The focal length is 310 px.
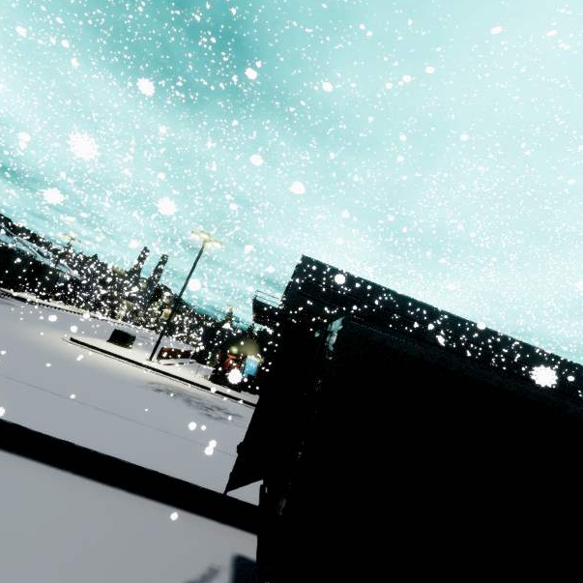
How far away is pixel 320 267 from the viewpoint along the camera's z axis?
34519 mm

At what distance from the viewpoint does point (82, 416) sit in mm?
7600

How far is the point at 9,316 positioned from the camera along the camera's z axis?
20.8m

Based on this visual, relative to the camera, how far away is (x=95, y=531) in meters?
4.66

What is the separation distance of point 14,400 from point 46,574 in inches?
190

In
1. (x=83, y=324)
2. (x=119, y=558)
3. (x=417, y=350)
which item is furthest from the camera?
(x=83, y=324)

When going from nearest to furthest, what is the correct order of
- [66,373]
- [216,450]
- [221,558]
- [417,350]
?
[417,350], [221,558], [216,450], [66,373]

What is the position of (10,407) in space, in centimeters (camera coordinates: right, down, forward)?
(-588, 244, 664)

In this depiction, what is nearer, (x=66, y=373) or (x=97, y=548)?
(x=97, y=548)

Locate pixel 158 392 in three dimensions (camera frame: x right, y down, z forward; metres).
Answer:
(-6.17, 4.69, 14.54)

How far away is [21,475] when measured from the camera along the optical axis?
5.38m

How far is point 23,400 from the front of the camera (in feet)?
23.8

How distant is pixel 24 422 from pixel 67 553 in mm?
3268

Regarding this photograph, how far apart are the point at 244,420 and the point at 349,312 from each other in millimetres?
13537

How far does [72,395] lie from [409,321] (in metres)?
32.6

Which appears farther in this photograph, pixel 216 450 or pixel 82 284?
pixel 82 284

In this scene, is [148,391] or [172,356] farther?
[172,356]

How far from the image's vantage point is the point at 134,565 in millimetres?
4304

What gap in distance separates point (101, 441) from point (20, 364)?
23.3 ft

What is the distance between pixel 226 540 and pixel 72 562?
8.13 feet

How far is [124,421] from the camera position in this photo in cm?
828

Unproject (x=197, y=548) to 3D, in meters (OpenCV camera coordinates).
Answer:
(-1.52, 4.19, 5.08)

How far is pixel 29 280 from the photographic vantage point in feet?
114
